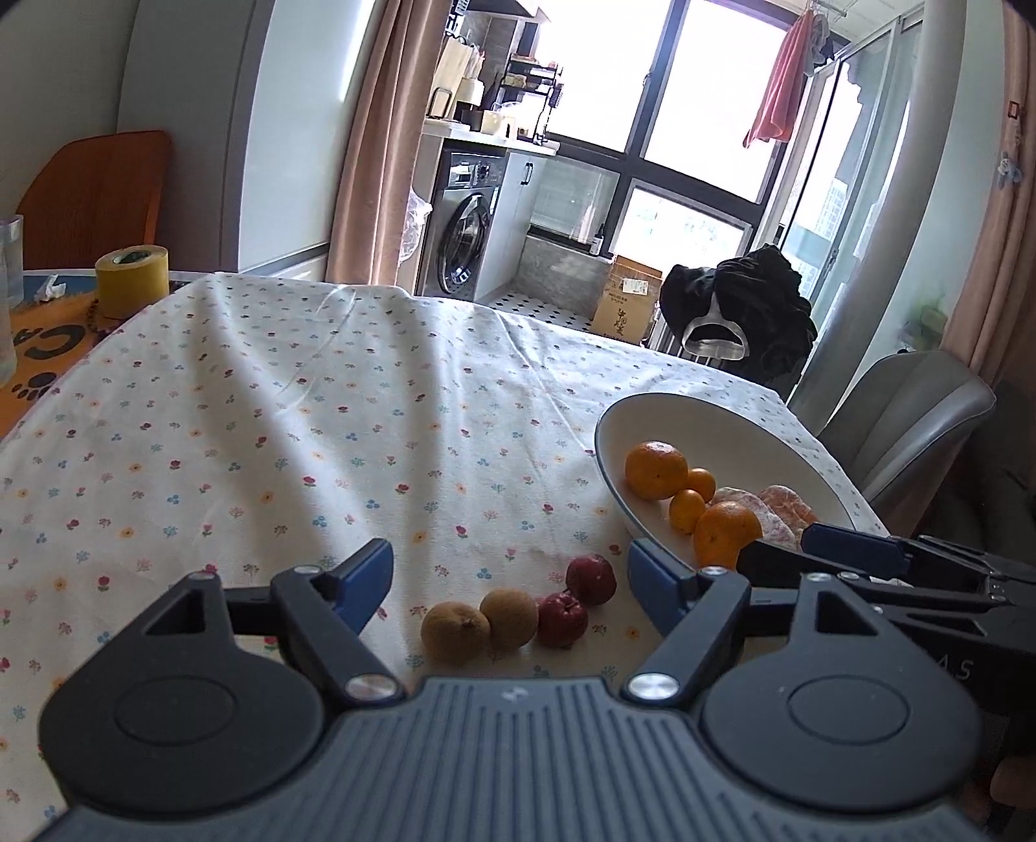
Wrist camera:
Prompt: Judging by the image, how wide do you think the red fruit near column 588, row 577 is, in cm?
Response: 2 cm.

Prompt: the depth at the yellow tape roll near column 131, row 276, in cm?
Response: 32 cm.

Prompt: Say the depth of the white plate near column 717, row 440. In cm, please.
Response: 36 cm.

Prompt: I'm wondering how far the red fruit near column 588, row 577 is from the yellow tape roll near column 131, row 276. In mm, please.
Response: 447 mm.

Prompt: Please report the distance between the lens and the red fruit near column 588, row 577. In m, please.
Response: 0.22 m.

